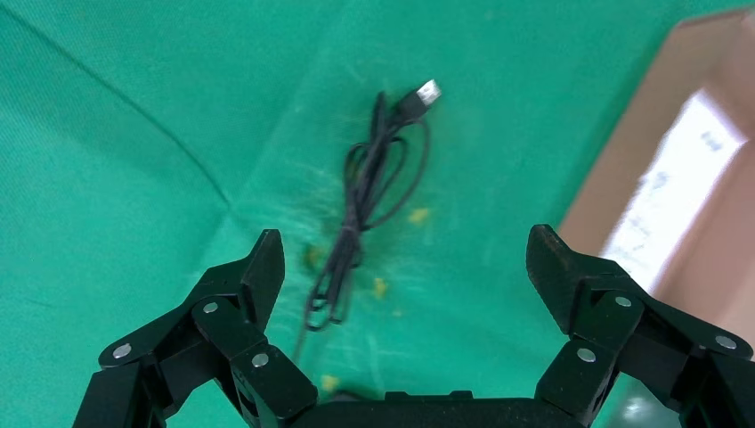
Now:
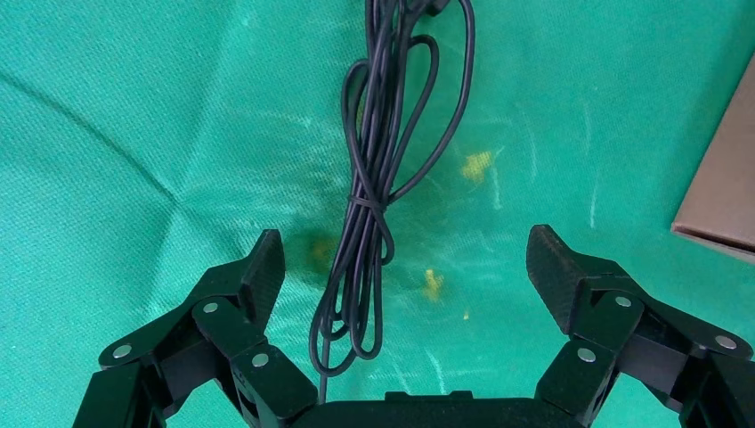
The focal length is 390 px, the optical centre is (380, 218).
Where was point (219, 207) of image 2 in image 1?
[256, 216]
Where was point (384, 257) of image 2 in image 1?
[354, 263]
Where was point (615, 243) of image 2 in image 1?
[501, 280]
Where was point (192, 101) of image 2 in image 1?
[255, 149]
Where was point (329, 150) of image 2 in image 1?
[331, 192]
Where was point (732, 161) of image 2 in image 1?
[571, 238]
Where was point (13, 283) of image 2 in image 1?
[115, 244]
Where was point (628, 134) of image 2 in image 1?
[515, 210]
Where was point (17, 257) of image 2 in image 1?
[122, 228]
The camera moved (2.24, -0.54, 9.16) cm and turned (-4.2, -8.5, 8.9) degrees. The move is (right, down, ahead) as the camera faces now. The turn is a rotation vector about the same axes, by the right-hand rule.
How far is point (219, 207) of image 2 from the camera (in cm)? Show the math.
In image 1: (256, 216)
Lens distortion: small
Without the rotation = (256, 216) rotated by (4.2, 8.5, -8.9) degrees = (316, 202)
Shift in x = 316 - 219 = 97 px
Pixels from centre = 316 - 380 = -64 px
Depth = (focal length * move right - pixels from centre * move ahead) / shift = (390 * 2.24 - (-64) * 9.16) / 97 = (873.6 - (-586.24)) / 97 = 1459.84 / 97 = 15.0 cm
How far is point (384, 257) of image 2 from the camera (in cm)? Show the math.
In image 1: (354, 263)
Lens distortion: small
Without the rotation = (354, 263) rotated by (4.2, 8.5, -8.9) degrees = (417, 233)
Shift in x = 417 - 384 = 33 px
Pixels from centre = 417 - 380 = 37 px
Depth = (focal length * move right - pixels from centre * move ahead) / shift = (390 * 2.24 - 37 * 9.16) / 33 = (873.6 - 338.92) / 33 = 534.68 / 33 = 16.2 cm
